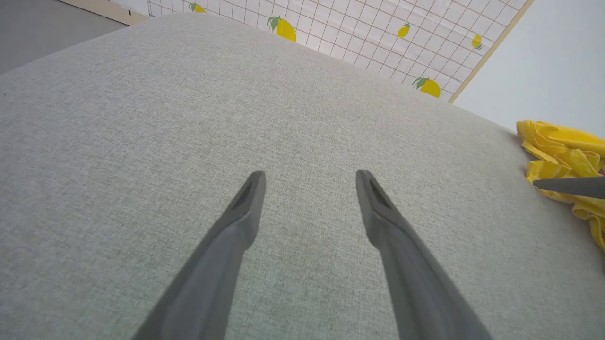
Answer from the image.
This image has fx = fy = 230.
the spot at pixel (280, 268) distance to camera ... 13.4 centimeters
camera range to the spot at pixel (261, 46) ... 32.2 centimeters
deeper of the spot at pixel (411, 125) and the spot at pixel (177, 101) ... The spot at pixel (411, 125)
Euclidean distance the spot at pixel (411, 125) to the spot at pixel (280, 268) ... 22.5 centimeters
